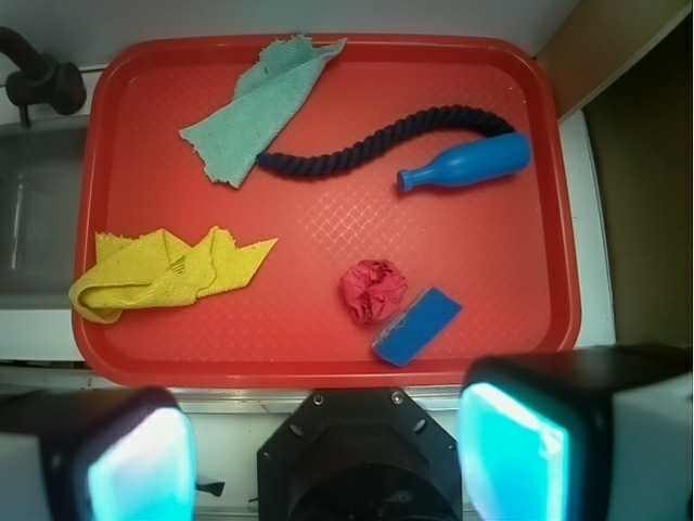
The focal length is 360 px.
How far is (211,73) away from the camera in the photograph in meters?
0.311

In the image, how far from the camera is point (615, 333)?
1.011ft

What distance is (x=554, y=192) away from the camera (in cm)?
30.2

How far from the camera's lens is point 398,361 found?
0.271 m

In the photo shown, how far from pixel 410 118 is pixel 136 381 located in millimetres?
307

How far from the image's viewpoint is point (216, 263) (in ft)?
0.936

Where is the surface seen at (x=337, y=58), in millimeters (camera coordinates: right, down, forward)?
(7, -187, 315)

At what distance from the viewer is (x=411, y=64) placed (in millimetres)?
321

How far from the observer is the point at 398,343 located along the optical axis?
0.883 ft

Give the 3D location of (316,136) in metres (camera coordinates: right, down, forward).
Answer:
(-0.012, -0.112, 0.309)

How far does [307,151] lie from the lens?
0.307 m

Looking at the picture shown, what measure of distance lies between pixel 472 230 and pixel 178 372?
26.7 centimetres

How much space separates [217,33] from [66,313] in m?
0.276

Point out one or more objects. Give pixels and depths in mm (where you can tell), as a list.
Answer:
- blue rope [369,148]
- blue sponge [418,327]: 269 mm
- crumpled yellow cloth [163,270]: 274 mm
- bright blue bottle toy [466,166]: 283 mm
- red tray [325,217]: 300 mm
- teal cloth [255,107]: 302 mm

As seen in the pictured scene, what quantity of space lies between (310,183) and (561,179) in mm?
217
